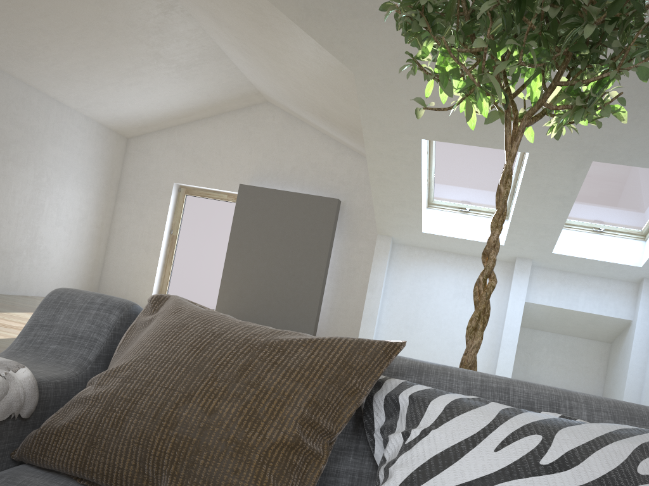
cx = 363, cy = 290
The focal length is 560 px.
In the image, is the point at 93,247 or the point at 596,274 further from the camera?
the point at 93,247

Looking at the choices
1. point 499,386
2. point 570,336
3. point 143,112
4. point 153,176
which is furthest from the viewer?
point 153,176

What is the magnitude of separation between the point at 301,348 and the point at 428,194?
636 centimetres

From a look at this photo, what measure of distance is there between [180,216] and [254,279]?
77.0 inches

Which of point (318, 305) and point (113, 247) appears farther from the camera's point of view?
point (113, 247)

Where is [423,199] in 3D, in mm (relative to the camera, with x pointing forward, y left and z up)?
(6698, -710, 1073)

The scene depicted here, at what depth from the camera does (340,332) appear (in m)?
8.67

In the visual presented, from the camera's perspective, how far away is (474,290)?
152 cm

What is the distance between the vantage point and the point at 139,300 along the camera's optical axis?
366 inches

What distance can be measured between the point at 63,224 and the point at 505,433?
29.4ft

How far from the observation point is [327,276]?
8753 millimetres

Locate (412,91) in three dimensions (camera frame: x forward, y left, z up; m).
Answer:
(5.04, -0.44, 1.78)

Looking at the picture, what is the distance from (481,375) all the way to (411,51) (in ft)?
13.6

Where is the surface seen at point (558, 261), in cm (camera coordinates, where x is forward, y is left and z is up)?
(713, -248, 36)

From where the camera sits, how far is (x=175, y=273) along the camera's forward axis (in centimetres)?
944

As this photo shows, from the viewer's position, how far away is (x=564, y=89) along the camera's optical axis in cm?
143

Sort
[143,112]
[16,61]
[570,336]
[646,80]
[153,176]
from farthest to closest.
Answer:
[153,176] → [143,112] → [570,336] → [16,61] → [646,80]

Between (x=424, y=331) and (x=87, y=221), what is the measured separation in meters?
5.58

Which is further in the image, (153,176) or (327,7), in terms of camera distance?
(153,176)

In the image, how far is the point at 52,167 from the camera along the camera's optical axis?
7.97 metres

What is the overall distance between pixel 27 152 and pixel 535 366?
7.60m

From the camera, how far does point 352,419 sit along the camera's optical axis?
40.5 inches

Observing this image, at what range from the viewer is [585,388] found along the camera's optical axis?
8.00m
